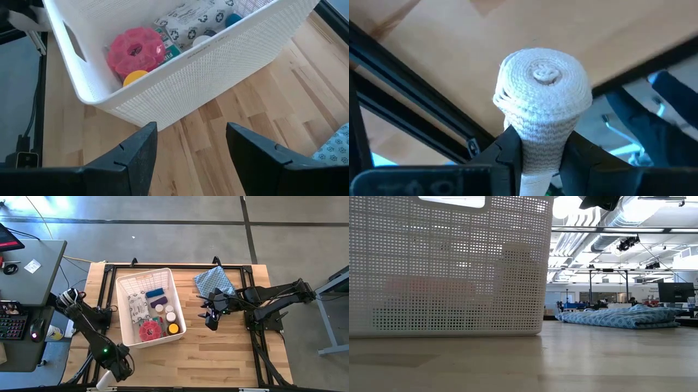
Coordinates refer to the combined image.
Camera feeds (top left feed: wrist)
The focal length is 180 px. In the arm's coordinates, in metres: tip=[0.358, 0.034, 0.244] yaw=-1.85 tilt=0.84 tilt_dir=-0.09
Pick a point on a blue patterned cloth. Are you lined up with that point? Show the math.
Blue patterned cloth: at (335, 147)
Where the gripper would land if lowered vertically: (210, 166)
Error right in the image ≈ 0.209 m
Error up in the image ≈ 0.027 m
Image right, in the arm's axes = (cos(yaw), sin(yaw)) = (cos(-1.85), sin(-1.85)) = (-0.276, -0.961)
Image up, in the arm's axes = (-sin(yaw), cos(yaw)) = (0.961, -0.276)
Move = error right × image right + error up × image up = 0.209 × (-0.276, -0.961) + 0.027 × (0.961, -0.276) = (-0.032, -0.208) m
Target = tip + move = (0.358, 0.034) + (-0.032, -0.208) = (0.326, -0.174) m
Distance to move = √((-0.032)² + (-0.208)²) = 0.210 m
Lined up (within 0.02 m)? 0.210 ≥ 0.02, so no
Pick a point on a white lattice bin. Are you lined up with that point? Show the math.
White lattice bin: at (218, 59)
Where the gripper would land if lowered vertically: (210, 166)
Error right in the image ≈ 0.025 m
Error up in the image ≈ 0.119 m
Image right, in the arm's axes = (cos(yaw), sin(yaw)) = (cos(-1.85), sin(-1.85)) = (-0.276, -0.961)
Image up, in the arm's axes = (-sin(yaw), cos(yaw)) = (0.961, -0.276)
Move = error right × image right + error up × image up = 0.025 × (-0.276, -0.961) + 0.119 × (0.961, -0.276) = (0.107, -0.057) m
Target = tip + move = (0.358, 0.034) + (0.107, -0.057) = (0.465, -0.023) m
Distance to move = √(0.107² + (-0.057)²) = 0.121 m
Lined up (within 0.02 m)? 0.121 ≥ 0.02, so no
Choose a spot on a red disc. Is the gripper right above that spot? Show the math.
Red disc: at (134, 49)
Where the gripper would land if lowered vertically: (210, 166)
Error right in the image ≈ -0.146 m
Error up in the image ≈ 0.237 m
Image right, in the arm's axes = (cos(yaw), sin(yaw)) = (cos(-1.85), sin(-1.85)) = (-0.276, -0.961)
Image up, in the arm's axes = (-sin(yaw), cos(yaw)) = (0.961, -0.276)
Move = error right × image right + error up × image up = -0.146 × (-0.276, -0.961) + 0.237 × (0.961, -0.276) = (0.268, 0.075) m
Target = tip + move = (0.358, 0.034) + (0.268, 0.075) = (0.626, 0.109) m
Distance to move = √(0.268² + 0.075²) = 0.278 m
Lined up (within 0.02 m)? 0.278 ≥ 0.02, so no
